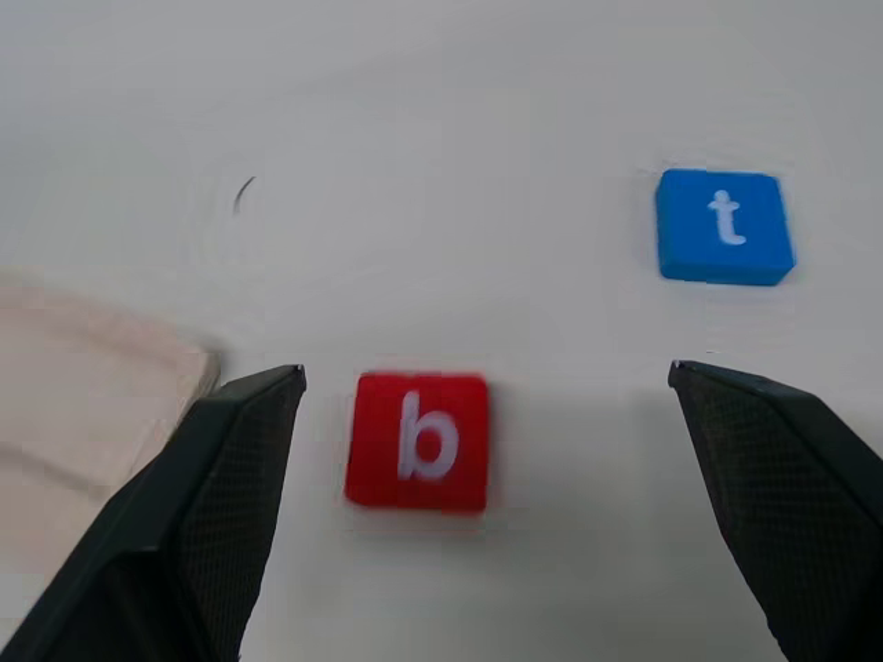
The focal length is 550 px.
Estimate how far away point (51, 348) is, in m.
0.149
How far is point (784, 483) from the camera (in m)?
0.071
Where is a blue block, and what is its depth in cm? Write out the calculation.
Position in the image: (722, 226)
Edges: (658, 227), (785, 227)
Size in the image = 785 - 658 = 127 px
True size ≈ 3.2 cm
Depth = focal length * true size / size in the image = 550 * 3.2 / 127 = 13.9 cm
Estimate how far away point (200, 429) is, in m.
0.070
